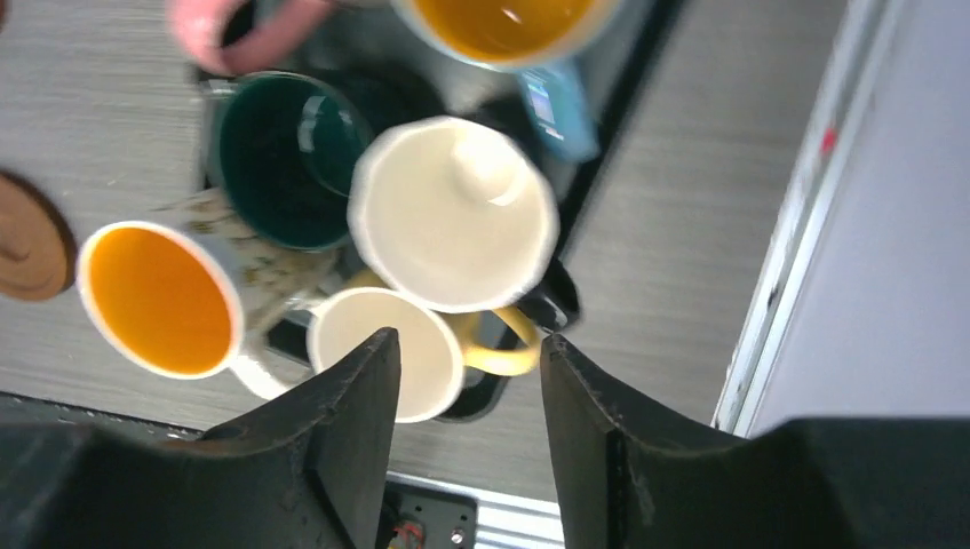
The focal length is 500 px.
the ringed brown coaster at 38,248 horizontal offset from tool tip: left: 346 mm
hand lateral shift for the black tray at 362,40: left: 65 mm
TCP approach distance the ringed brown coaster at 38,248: 188 mm
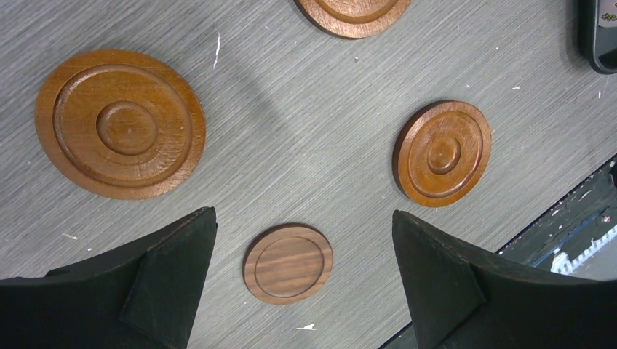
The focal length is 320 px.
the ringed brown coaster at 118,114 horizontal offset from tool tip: left: 135 mm
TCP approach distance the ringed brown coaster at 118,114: 97 mm
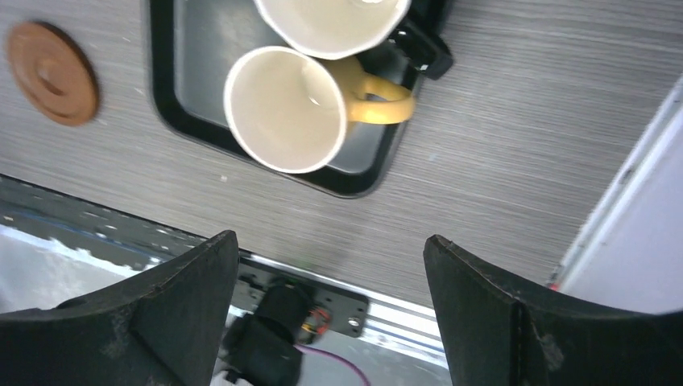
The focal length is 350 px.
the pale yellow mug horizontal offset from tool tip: left: 30 mm
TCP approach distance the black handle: 92 mm
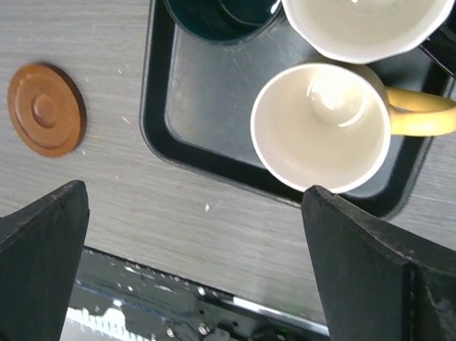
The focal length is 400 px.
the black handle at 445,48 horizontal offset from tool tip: right: 126 mm
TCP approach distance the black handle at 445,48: 82 mm
